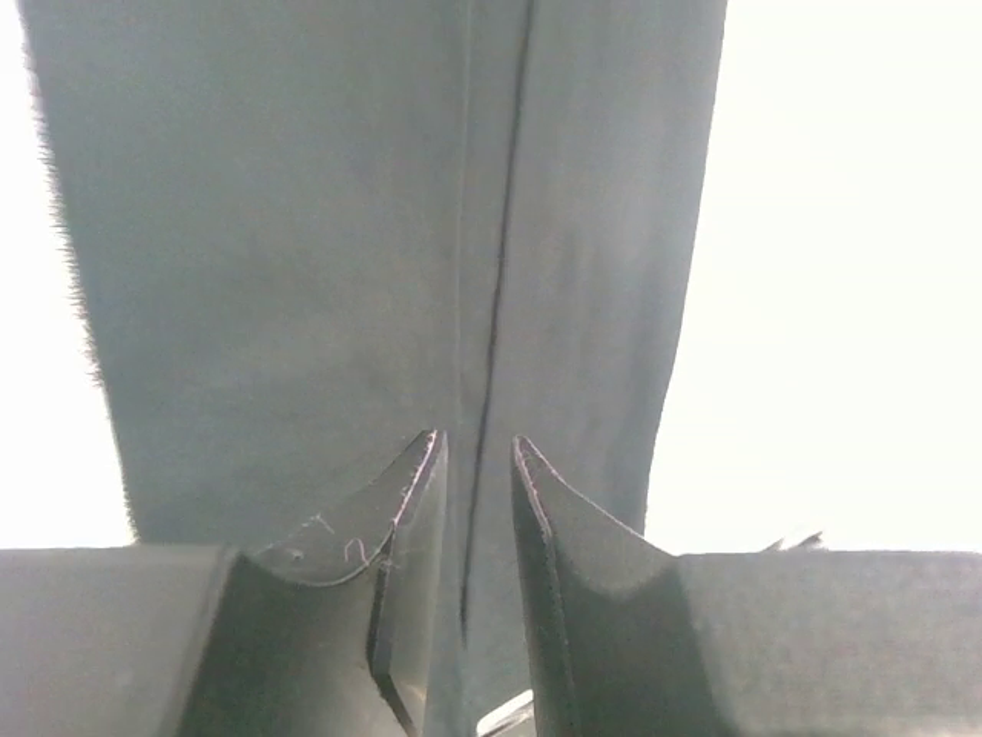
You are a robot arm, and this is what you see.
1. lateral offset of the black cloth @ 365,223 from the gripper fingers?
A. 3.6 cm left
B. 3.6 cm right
A.
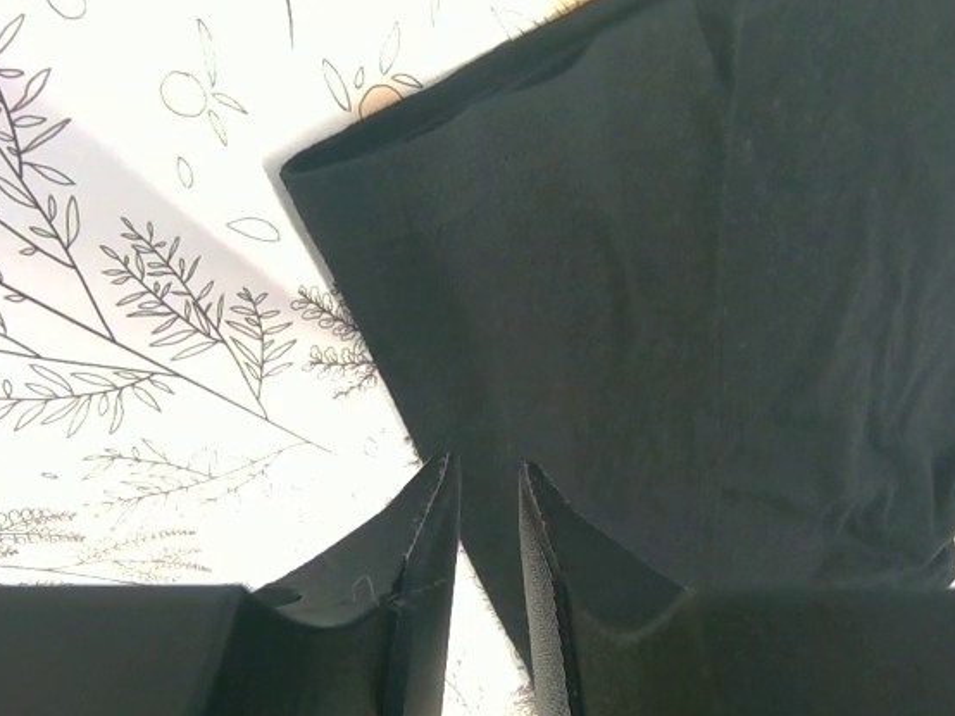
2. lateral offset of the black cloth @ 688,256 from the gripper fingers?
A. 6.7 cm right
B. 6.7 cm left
A.
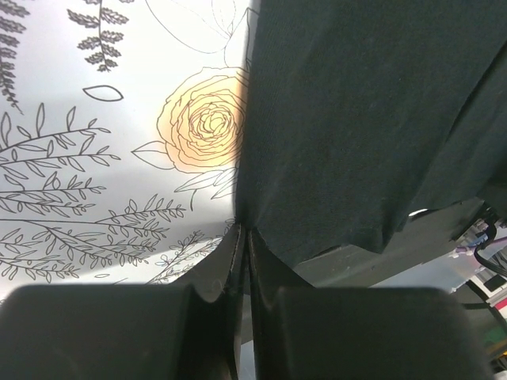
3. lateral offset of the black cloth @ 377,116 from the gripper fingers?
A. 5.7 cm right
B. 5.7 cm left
A.
